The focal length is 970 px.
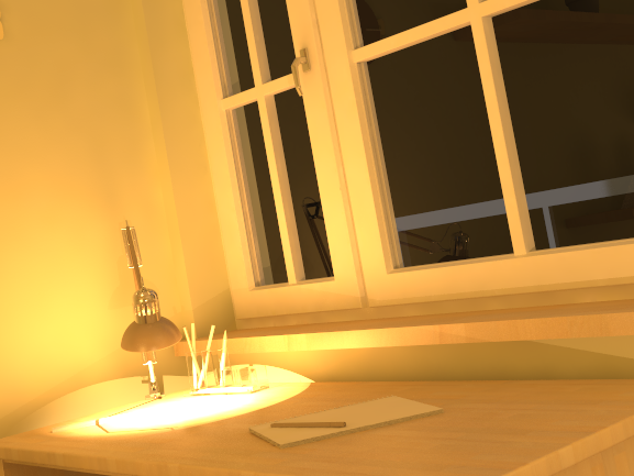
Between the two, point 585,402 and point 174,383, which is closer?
point 585,402

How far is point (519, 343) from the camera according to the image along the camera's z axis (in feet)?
6.53

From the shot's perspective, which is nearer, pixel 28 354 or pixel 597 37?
pixel 597 37

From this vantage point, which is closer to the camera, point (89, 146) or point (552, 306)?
point (552, 306)

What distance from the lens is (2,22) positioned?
8.19 ft

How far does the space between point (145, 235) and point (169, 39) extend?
1.92 ft

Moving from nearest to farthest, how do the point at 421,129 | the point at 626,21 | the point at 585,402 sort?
the point at 585,402
the point at 626,21
the point at 421,129

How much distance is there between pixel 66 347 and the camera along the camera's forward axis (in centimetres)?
252

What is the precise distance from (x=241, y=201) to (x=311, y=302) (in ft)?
1.29

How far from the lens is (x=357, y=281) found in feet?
8.06

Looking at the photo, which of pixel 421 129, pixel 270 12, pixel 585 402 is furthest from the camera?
pixel 270 12

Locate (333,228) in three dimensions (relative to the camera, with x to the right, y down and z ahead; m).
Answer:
(0.04, -0.03, 2.49)

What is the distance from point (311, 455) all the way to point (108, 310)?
1.21 meters

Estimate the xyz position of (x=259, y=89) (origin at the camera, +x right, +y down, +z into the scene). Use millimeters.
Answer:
(-156, -405, 2643)

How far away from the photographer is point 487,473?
1.29m

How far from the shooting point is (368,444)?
1575 millimetres

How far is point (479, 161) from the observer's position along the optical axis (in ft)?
7.18

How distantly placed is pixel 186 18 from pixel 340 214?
0.84 meters

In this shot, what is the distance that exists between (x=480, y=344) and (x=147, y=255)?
1067 millimetres

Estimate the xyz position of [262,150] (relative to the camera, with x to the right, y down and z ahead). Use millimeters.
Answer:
(-152, -244, 2692)

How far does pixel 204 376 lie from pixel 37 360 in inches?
16.9

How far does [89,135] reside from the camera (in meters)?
2.64

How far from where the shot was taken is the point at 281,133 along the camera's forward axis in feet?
8.62
